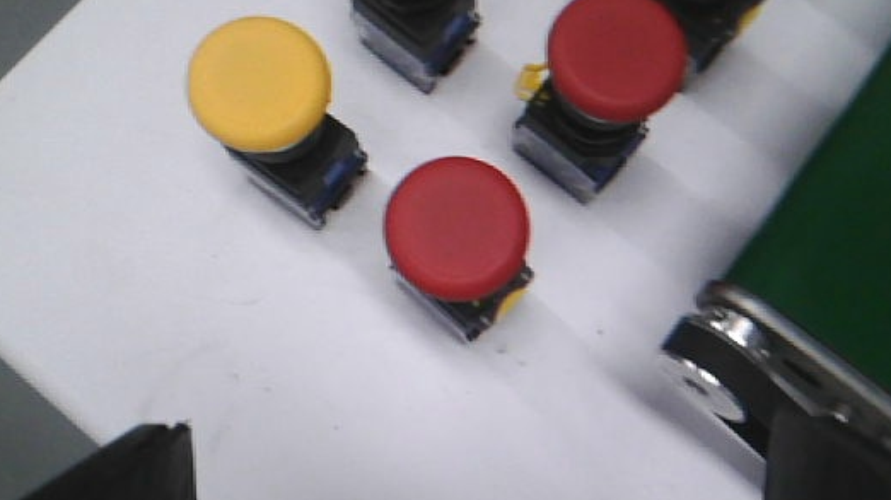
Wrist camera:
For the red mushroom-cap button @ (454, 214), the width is 3.7 cm.
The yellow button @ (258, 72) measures 3.7 cm across.
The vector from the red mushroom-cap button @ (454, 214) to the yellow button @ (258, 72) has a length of 6.5 cm.
